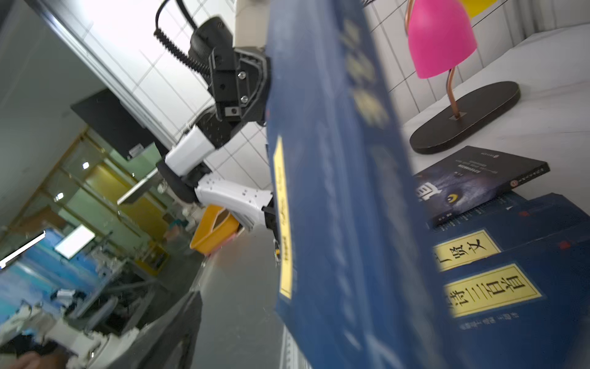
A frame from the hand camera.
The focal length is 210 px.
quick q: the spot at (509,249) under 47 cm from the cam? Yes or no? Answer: Yes.
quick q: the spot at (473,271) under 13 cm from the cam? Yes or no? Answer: No.
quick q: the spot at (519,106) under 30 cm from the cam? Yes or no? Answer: No.
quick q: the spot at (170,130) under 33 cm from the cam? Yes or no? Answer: No.
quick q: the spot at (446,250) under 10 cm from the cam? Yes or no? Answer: No.
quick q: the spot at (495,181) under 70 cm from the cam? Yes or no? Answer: Yes.
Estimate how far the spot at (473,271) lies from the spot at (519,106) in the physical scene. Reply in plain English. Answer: ~38.5 cm
